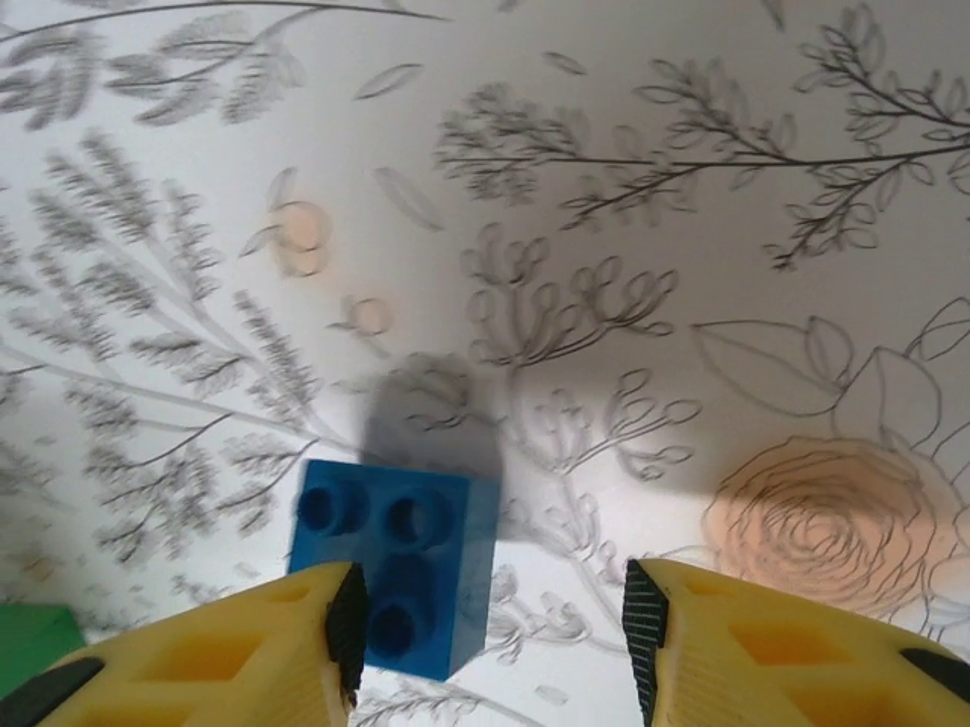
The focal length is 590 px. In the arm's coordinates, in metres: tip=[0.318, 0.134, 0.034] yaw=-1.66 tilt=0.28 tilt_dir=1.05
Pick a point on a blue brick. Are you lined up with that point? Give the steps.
Blue brick: at (397, 573)
Where the gripper would land: (526, 505)
Offset right in the image: about -0.019 m
Offset up in the image: about -0.004 m
Image right, in the arm's axes = (cos(yaw), sin(yaw)) = (cos(-1.66), sin(-1.66)) = (-0.089, -0.996)
Image up, in the arm's axes = (-sin(yaw), cos(yaw)) = (0.996, -0.089)
Move = offset right * image right + offset up * image up = -0.019 * (-0.089, -0.996) + (-0.004) * (0.996, -0.089) = (-0.002, 0.019) m
Goal = tip + move = (0.318, 0.134) + (-0.002, 0.019) = (0.316, 0.153) m
Distance to move = sqrt((-0.002)^2 + 0.019^2) = 0.019 m
Lined up (within 0.02 m)? 0.019 < 0.02, so yes
